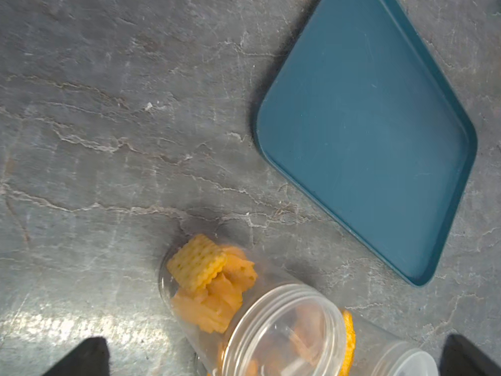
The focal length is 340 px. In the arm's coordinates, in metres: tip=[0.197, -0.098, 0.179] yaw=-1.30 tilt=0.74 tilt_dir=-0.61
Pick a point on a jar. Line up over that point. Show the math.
Jar: at (273, 358)
Going straight down, the gripper lands at: (129, 240)
Gap right in the picture ~ 0.034 m
Gap up in the picture ~ -0.031 m
Picture right, in the arm's axes = (cos(yaw), sin(yaw)) = (cos(-1.30), sin(-1.30)) = (0.267, -0.964)
Picture up, in the arm's axes = (-sin(yaw), cos(yaw)) = (0.964, 0.267)
Move = gap right * picture right + gap up * picture up = 0.034 * (0.267, -0.964) + (-0.031) * (0.964, 0.267) = (-0.021, -0.041) m
Target = tip + move = (0.197, -0.098) + (-0.021, -0.041) = (0.176, -0.139) m
Distance to move = sqrt((-0.021)**2 + (-0.041)**2) = 0.046 m
Lined up before the move (within 0.02 m)? 0.046 >= 0.02, so no
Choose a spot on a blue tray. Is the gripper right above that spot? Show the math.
Blue tray: at (363, 125)
Going straight down, the gripper lands at: (129, 240)
Gap right in the picture ~ 0.226 m
Gap up in the picture ~ 0.082 m
Picture right, in the arm's axes = (cos(yaw), sin(yaw)) = (cos(-1.30), sin(-1.30)) = (0.267, -0.964)
Picture up, in the arm's axes = (-sin(yaw), cos(yaw)) = (0.964, 0.267)
Move = gap right * picture right + gap up * picture up = 0.226 * (0.267, -0.964) + 0.082 * (0.964, 0.267) = (0.139, -0.196) m
Target = tip + move = (0.197, -0.098) + (0.139, -0.196) = (0.336, -0.294) m
Distance to move = sqrt(0.139**2 + (-0.196)**2) = 0.240 m
Lined up (within 0.02 m)? 0.240 >= 0.02, so no
